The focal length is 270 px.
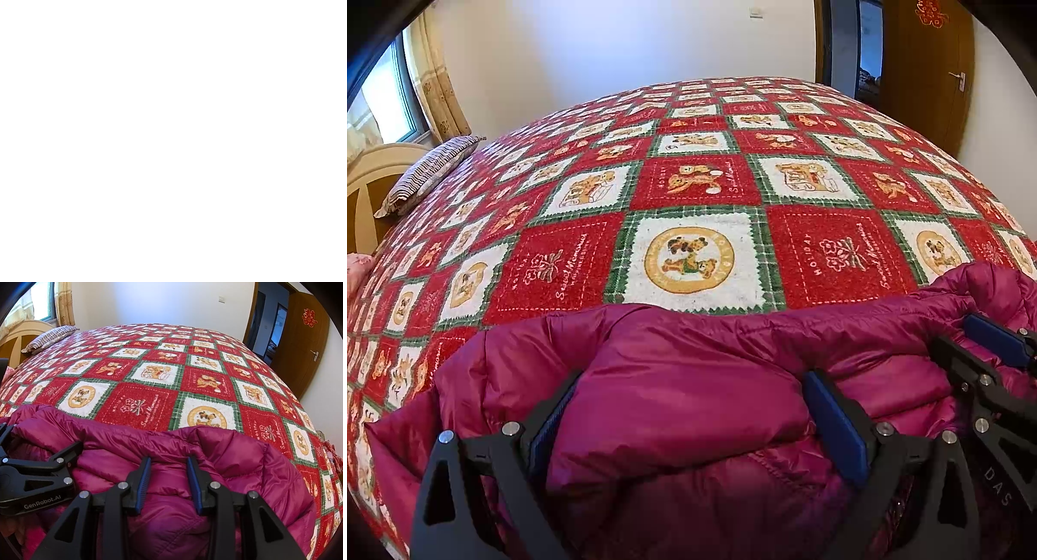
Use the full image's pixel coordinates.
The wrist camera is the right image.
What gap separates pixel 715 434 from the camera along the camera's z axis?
2.72 inches

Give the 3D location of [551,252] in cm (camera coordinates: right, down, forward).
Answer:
(-10.1, -3.1, 16.7)

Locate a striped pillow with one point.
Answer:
[430, 173]

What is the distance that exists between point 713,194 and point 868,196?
0.444 ft

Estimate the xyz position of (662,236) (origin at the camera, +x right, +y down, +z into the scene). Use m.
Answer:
(-0.020, -0.038, 0.163)

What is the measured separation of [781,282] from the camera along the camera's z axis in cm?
13.8

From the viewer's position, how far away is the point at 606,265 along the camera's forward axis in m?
0.154

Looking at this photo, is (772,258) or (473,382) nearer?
(473,382)

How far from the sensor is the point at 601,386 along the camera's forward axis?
0.077 metres

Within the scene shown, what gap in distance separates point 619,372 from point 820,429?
0.074 metres

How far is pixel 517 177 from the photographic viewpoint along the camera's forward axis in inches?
12.19

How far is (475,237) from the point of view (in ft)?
0.731

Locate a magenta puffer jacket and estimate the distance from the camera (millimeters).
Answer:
(692, 414), 72 millimeters

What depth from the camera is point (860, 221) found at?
161mm

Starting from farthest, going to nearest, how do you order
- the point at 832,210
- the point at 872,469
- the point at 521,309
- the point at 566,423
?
the point at 832,210 → the point at 521,309 → the point at 566,423 → the point at 872,469

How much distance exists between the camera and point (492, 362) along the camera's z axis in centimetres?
8.7

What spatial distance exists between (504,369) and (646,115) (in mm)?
477

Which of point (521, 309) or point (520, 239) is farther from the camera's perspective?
point (520, 239)

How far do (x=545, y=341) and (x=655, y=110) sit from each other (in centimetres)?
49.1
